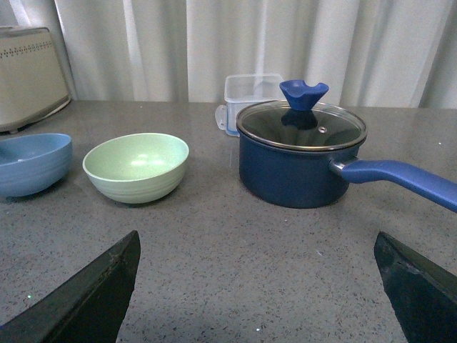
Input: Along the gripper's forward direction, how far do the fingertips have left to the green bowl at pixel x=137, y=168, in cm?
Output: Looks like 30.3 cm.
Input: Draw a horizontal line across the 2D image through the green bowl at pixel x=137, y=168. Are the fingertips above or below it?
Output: The fingertips appear below the green bowl at pixel x=137, y=168 in the 2D image.
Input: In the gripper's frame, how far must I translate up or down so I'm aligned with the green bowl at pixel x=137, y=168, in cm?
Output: The up/down offset of the green bowl at pixel x=137, y=168 from the tool axis, in the gripper frame, is 13.8 cm down.
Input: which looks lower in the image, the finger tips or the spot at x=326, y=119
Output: In the image, the finger tips appear lower than the spot at x=326, y=119.
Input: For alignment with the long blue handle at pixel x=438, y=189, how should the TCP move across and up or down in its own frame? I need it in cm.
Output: You'd move 16.7 cm to the right and 5.9 cm down.
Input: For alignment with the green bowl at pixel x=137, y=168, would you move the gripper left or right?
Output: Should be left.
